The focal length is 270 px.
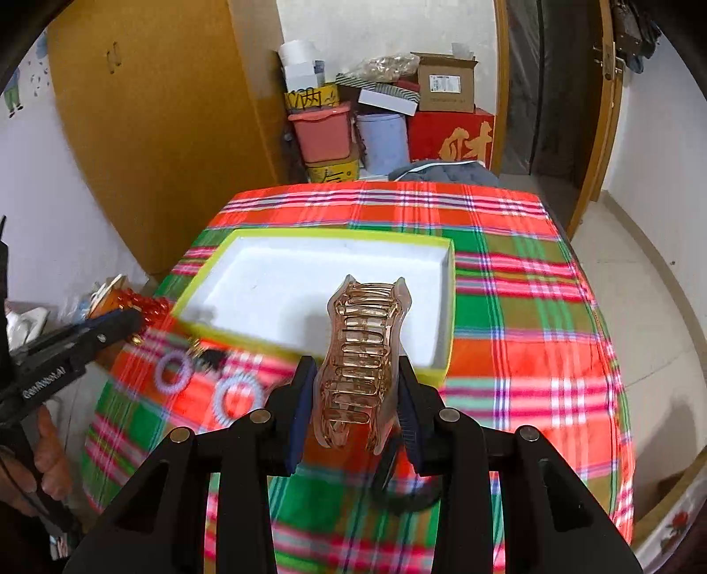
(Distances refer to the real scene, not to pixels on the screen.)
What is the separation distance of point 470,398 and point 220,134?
2.767ft

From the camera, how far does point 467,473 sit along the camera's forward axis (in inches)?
1.94

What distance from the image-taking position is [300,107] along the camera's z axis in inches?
31.04

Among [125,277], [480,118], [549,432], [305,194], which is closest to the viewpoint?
[549,432]

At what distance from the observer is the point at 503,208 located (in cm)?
34.8

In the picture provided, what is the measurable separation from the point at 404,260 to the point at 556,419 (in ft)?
0.747

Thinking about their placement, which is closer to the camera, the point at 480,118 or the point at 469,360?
the point at 469,360

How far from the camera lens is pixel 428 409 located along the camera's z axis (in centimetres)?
7.6

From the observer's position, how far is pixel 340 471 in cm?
17.1

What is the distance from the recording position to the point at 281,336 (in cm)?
25.6

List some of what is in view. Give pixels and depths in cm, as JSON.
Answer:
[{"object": "white tray", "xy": [248, 283], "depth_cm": 30.9}, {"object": "plaid counter", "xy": [508, 309], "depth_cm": 23.9}]

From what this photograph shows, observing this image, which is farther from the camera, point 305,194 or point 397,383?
point 305,194

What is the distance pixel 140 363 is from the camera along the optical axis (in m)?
0.252

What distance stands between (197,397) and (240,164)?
2.357 feet

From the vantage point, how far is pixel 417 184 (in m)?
0.409

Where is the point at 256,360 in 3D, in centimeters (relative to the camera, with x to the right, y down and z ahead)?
(-9.1, 6.0, 24.2)

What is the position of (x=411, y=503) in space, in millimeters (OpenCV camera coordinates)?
(42, 146, 148)

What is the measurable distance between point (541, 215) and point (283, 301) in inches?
15.19
